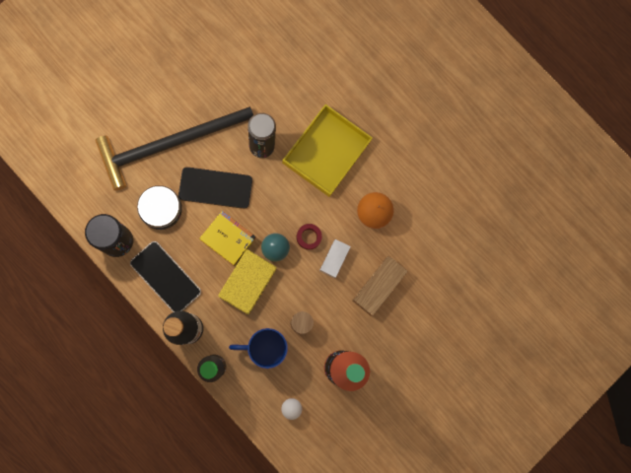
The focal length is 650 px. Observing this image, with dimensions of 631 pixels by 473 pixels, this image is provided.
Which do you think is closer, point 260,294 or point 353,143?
point 260,294

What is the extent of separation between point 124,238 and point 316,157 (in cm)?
42.2

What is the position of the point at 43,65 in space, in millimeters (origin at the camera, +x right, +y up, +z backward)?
(-562, 354, -1338)

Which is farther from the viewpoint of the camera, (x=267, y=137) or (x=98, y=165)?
(x=98, y=165)

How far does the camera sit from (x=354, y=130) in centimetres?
136.7

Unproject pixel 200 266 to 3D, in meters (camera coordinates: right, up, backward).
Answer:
(-0.230, -0.060, -1.301)

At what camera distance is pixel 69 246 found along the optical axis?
6.444 feet

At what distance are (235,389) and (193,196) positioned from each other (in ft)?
1.29

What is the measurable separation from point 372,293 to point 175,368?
88.0 cm

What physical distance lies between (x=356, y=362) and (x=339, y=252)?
25.7cm

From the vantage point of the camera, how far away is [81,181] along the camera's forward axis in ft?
4.29

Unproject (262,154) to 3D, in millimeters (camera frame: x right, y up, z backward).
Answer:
(-107, 166, -1313)

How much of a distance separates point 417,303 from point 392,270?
8.8 cm

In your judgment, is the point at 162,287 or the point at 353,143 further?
the point at 353,143

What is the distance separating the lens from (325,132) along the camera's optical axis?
1363 millimetres

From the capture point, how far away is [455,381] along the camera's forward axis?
4.291 feet

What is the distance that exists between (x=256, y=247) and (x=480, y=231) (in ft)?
1.53

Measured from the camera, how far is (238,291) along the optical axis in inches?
50.07

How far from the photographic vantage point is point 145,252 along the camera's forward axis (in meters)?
1.29

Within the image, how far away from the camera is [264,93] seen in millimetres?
1368

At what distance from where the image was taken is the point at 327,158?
1.35m
